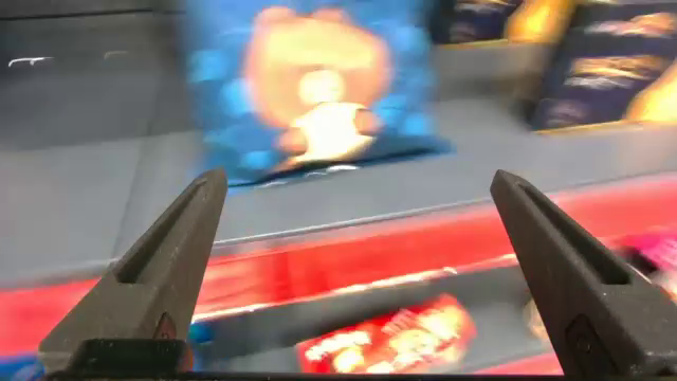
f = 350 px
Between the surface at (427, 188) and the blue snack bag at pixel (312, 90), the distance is 4 in.
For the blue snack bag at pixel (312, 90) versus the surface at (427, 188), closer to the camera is the blue snack bag at pixel (312, 90).
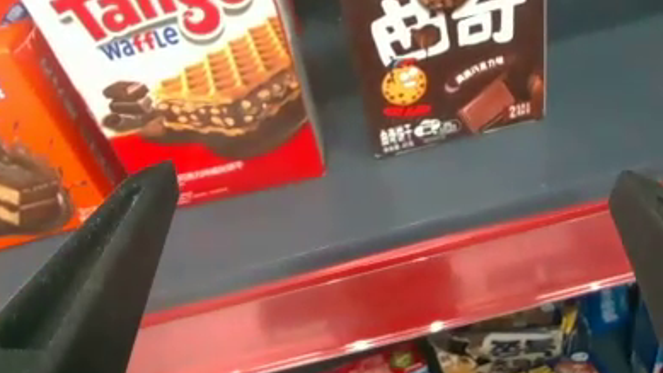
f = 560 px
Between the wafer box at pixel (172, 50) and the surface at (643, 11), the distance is 11 in.
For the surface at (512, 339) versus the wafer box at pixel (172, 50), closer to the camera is the wafer box at pixel (172, 50).
